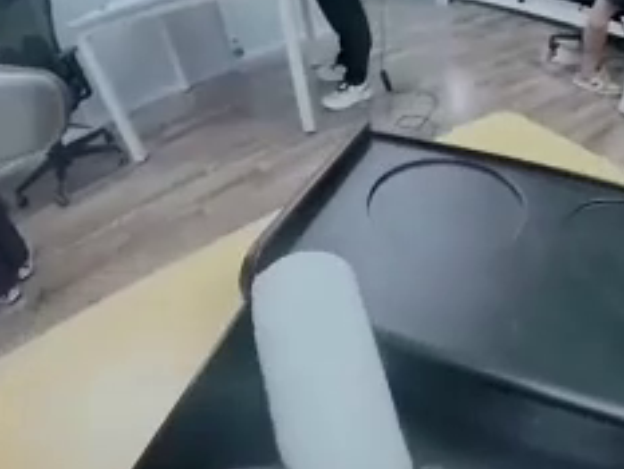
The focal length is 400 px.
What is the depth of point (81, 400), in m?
0.220
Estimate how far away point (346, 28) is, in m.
1.759
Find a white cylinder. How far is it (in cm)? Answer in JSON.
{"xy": [330, 406], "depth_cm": 10.8}
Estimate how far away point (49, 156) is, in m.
2.014
